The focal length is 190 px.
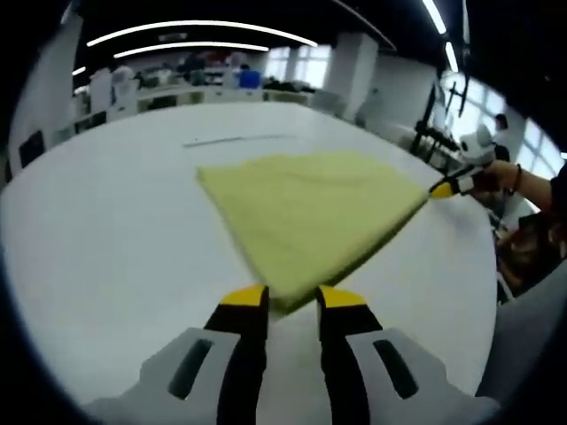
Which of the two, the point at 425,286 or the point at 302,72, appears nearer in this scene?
the point at 425,286

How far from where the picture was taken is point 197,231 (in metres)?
0.161

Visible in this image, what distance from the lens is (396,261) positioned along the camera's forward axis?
0.555ft

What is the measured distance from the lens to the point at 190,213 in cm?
17.7

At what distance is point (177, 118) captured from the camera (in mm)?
501

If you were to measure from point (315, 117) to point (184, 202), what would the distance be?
2.385ft

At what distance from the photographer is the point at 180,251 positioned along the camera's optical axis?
0.457 ft

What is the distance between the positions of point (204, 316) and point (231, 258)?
0.054 metres

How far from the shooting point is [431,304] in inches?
5.02

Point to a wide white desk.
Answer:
(106, 230)

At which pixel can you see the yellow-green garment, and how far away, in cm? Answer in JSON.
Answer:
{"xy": [310, 217], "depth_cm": 20.1}

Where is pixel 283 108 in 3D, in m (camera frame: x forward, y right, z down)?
(0.833, -0.031, -0.487)

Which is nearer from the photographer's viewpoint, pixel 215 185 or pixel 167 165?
pixel 215 185

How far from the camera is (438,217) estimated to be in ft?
0.862

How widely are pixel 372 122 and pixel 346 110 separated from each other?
0.954 m

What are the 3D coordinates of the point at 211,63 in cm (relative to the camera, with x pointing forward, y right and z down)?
(416.9, -244.3, -447.8)

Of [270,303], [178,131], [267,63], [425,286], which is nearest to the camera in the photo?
[270,303]

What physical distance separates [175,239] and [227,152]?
20.4 cm

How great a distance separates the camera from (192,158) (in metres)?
0.277
